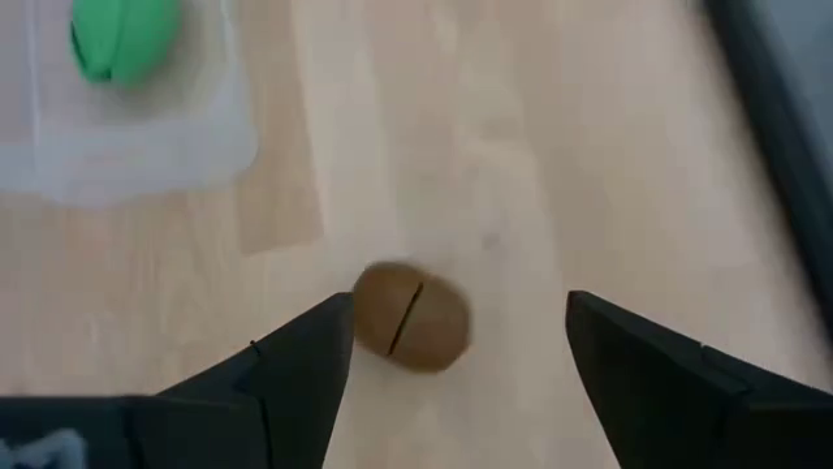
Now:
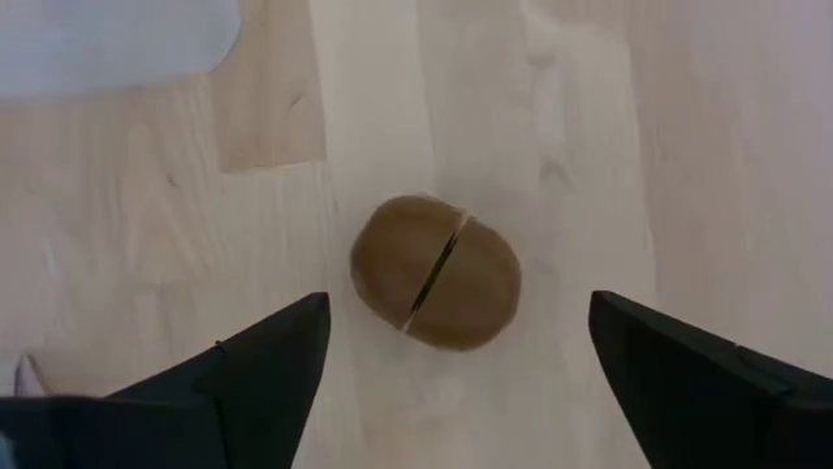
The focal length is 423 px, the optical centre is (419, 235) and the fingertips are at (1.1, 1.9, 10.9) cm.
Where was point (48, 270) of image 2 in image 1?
[92, 337]
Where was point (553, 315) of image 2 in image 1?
[499, 349]
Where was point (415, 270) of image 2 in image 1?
[393, 311]
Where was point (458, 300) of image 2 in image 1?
[426, 332]
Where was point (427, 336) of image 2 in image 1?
[405, 361]
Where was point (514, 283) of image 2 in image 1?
[467, 320]
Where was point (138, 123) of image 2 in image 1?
[176, 219]
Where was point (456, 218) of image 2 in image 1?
[420, 274]
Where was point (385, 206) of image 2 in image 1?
[368, 269]
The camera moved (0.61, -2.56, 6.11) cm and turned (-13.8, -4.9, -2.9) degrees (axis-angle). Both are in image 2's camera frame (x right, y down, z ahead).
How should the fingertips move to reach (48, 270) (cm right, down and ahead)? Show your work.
Match in image 1: (92, 337)
Lens distortion: small
With the camera's turn undone = (92, 337) rotated by (13.8, 4.9, 2.9) degrees = (151, 216)
Parallax in x = 151 - 48 = 103 px
Pixels from centre = 151 - 419 = -268 px
Depth = (focal length * move right - pixels from centre * move ahead) / parallax = (423 * 0.61 - (-268) * 6.11) / 103 = (258.03 - (-1637.48)) / 103 = 1895.51 / 103 = 18.4 cm
Right of the camera ~ -16.4 cm
Down from the camera ~ 1.5 cm
From the fingertips = (right, down, depth) - fingertips = (-16.4, 1.5, 18.4) - (1.1, 1.9, 10.9) = (-17.5, -0.4, 7.5) cm
Between the fingers? no
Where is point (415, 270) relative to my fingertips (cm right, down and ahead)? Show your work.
Match in image 1: (393, 311)
Lens distortion: small
With the camera's turn undone = (393, 311) rotated by (13.8, 4.9, 2.9) degrees = (428, 208)
Parallax in y = 208 - 270 = -62 px
Pixels from centre = 208 - 235 = -27 px
Depth = (focal length * move down - pixels from centre * move ahead) / parallax = (423 * (-2.56) - (-27) * 6.11) / (-62) = (-1082.88 - (-164.97)) / (-62) = -917.91 / (-62) = 14.8 cm
Right of the camera = (x - centre x) * depth / focal length = (415 - 419) * 14.8 / 423 = -0.1 cm
Down from the camera = (y - centre y) * depth / focal length = (270 - 235) * 14.8 / 423 = 1.2 cm
From the fingertips = (right, down, depth) - fingertips = (-0.1, 1.2, 14.8) - (1.1, 1.9, 10.9) = (-1.2, -0.7, 3.9) cm
Between the fingers? no
